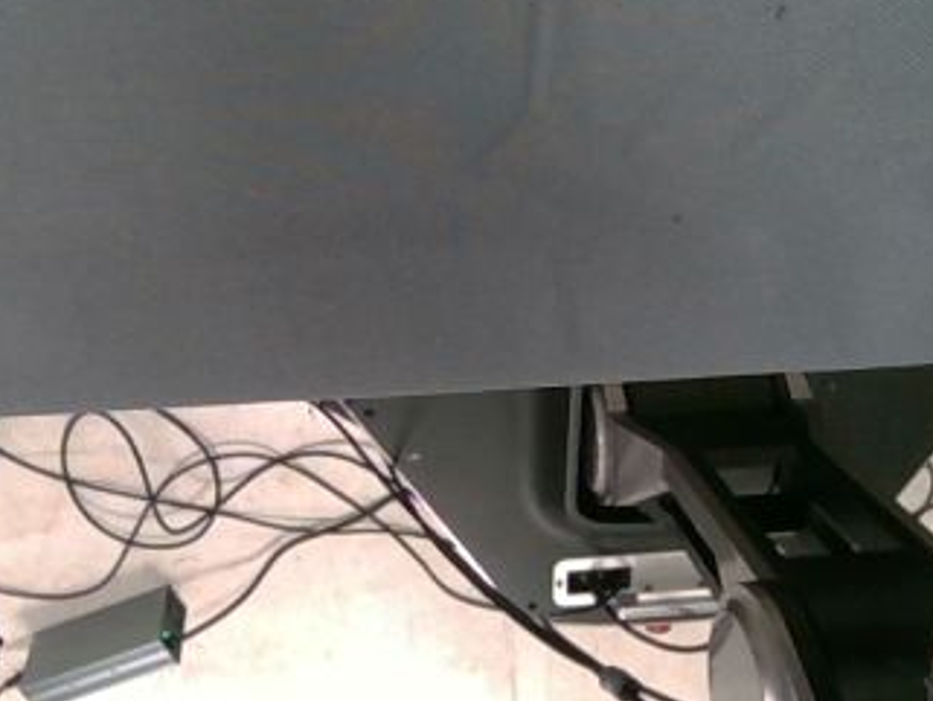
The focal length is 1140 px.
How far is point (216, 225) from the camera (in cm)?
23.6
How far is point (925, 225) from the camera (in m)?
0.242
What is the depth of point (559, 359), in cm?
25.6
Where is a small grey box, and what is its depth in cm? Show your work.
Position in the image: (126, 641)
Opposite edges: (23, 675), (185, 618)
Size in the image = √((185 − 23)² + (675 − 618)²) = 172 px
Real size ≈ 21.9 cm
Depth = focal length × real size / size in the image = 1140 × 21.9 / 172 = 145.2 cm
